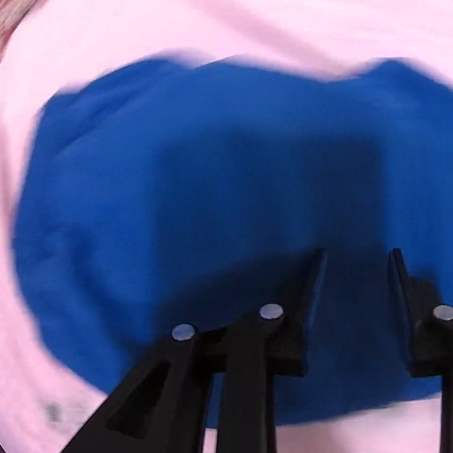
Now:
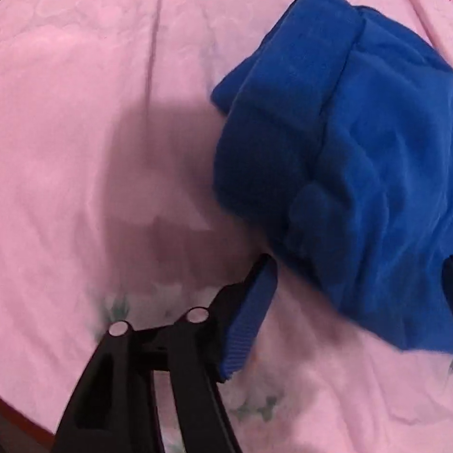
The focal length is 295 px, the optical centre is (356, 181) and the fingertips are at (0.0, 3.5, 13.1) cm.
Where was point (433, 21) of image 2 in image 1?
[246, 3]
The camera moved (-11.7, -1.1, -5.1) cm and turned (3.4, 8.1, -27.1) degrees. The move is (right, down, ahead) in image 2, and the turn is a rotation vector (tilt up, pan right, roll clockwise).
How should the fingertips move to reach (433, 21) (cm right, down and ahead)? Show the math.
Same point in image 1: (246, 3)
Lens distortion: too large to triangulate
Depth by eye ≈ 25.1 cm
Right of the camera ≈ 7.5 cm
Down from the camera ≈ -15.7 cm
From the fingertips = (right, down, depth) − fingertips = (7.5, -15.7, 25.1) − (0.0, 3.5, 13.1) = (7.5, -19.2, 12.0) cm
Between the fingers? no
